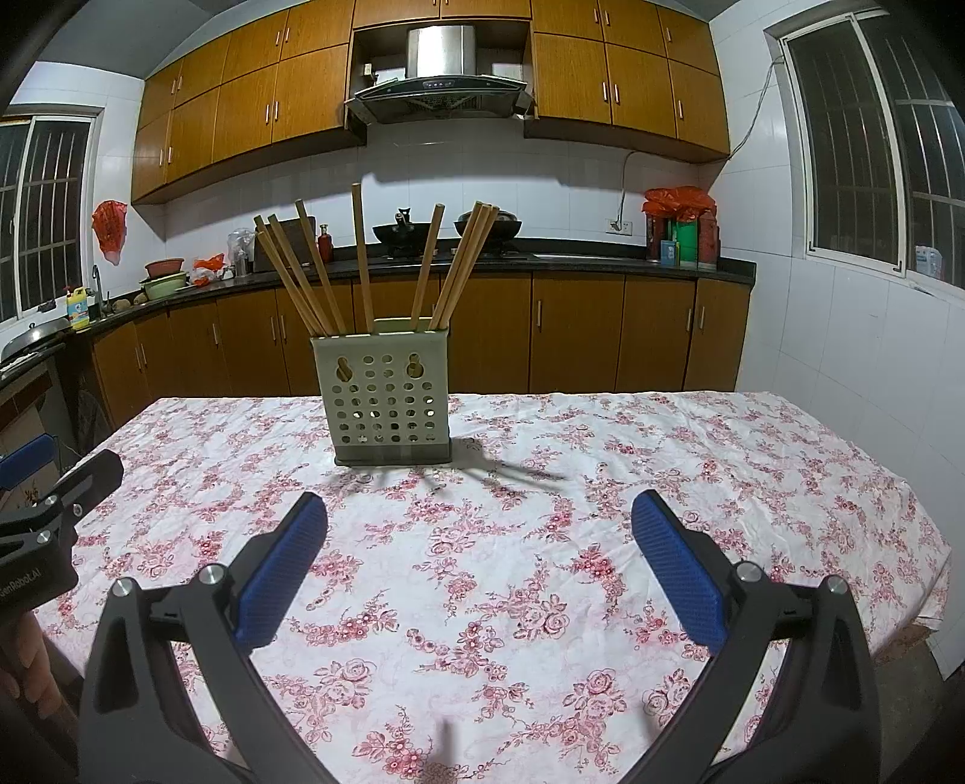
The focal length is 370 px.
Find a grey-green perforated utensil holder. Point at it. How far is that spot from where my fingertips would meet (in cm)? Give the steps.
Where the fingertips would meet: at (483, 495), depth ≈ 12.9 cm
Grey-green perforated utensil holder: at (383, 385), depth ≈ 35.5 cm
Ahead = object depth − fingertip depth = 35.5 − 12.9 = 22.6 cm
Right of the fingertips ≈ -9.5 cm
Down from the fingertips ≈ -4.5 cm
Straight-line distance = √(ahead² + right² + down²) = √(22.6² + (-9.5)² + (-4.5)²) = 24.9 cm
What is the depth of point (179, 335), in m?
1.507
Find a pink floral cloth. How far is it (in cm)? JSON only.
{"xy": [480, 619], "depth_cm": 21.6}
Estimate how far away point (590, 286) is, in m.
1.507
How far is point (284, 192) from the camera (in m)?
1.788
